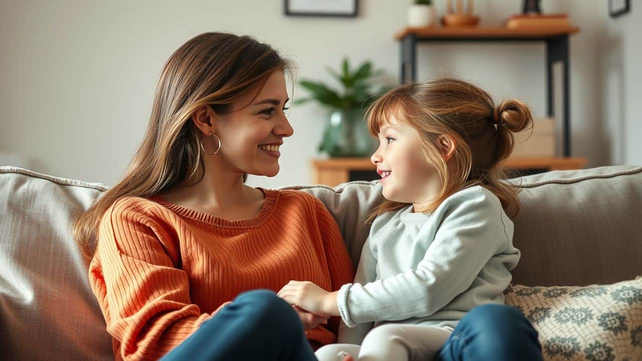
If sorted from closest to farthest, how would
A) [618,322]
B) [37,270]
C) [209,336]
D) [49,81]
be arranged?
[209,336] → [618,322] → [37,270] → [49,81]

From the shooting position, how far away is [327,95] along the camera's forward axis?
3523mm

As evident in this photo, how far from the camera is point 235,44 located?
1473mm

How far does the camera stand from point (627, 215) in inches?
61.9

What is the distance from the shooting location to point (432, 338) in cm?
119

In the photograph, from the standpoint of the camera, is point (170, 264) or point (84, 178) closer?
point (170, 264)

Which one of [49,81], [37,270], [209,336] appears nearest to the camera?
[209,336]

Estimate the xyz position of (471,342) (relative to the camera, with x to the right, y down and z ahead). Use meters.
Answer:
(0.24, 0.26, 1.05)

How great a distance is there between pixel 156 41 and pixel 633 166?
2.67 m

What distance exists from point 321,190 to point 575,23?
9.17 ft

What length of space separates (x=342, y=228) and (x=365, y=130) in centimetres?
198

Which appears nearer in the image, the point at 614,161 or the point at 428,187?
the point at 428,187

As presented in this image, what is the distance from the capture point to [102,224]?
1.33 meters

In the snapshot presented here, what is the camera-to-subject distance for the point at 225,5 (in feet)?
12.0

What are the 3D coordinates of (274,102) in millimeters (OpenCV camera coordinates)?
(-108, -179, 1488)

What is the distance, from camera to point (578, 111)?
3865 mm

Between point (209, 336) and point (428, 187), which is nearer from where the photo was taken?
point (209, 336)

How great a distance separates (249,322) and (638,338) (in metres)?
0.71

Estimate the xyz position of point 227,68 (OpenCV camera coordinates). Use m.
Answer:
(-0.21, -0.25, 1.43)

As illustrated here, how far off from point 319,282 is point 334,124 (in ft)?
7.30

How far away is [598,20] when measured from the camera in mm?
3834

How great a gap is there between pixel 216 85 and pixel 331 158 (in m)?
2.11

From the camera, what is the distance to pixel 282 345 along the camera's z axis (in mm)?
994
